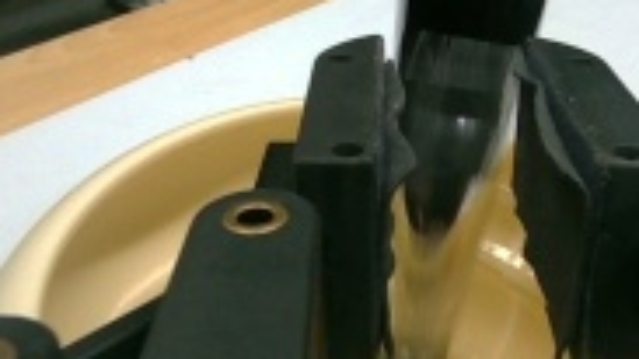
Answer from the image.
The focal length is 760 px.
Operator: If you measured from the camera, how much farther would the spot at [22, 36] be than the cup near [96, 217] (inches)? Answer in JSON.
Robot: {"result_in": 64.9}
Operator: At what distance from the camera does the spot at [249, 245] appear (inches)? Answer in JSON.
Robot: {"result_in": 2.8}
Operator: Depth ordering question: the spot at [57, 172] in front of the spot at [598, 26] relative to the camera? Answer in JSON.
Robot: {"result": true}
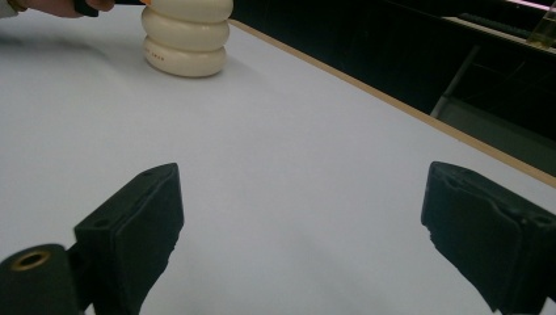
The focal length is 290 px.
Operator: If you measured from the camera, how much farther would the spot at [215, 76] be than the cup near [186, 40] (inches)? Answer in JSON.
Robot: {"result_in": 2.1}
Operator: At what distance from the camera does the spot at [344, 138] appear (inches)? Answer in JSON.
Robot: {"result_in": 12.5}
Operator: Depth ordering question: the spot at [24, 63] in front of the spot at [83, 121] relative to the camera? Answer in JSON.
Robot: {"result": false}
